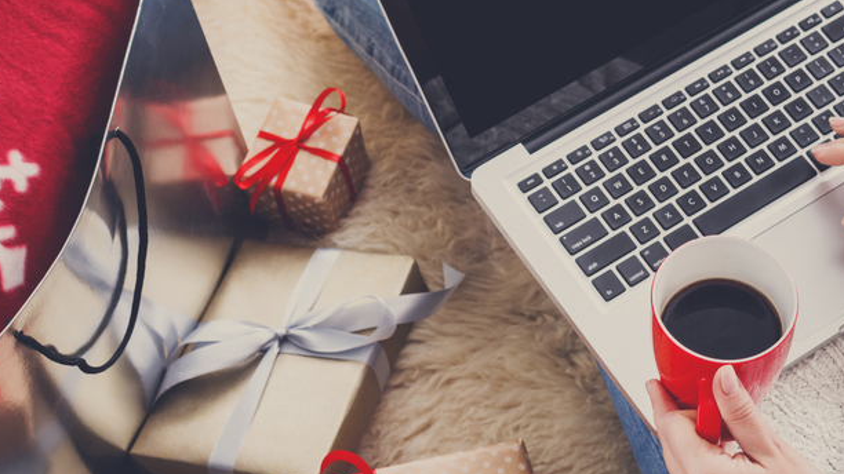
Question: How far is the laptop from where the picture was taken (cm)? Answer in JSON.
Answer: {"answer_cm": 71.2}

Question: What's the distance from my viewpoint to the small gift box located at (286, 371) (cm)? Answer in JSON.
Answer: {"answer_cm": 73.0}

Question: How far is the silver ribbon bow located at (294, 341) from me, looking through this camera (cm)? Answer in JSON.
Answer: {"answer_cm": 73.5}

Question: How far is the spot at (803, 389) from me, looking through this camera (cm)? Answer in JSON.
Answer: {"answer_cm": 65.7}

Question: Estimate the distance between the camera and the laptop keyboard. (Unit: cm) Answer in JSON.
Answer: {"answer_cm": 70.0}

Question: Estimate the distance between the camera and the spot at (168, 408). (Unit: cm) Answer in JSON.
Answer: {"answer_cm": 72.1}

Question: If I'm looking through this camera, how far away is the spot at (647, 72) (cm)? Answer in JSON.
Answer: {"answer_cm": 72.5}

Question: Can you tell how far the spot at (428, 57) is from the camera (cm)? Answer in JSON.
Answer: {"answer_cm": 66.0}

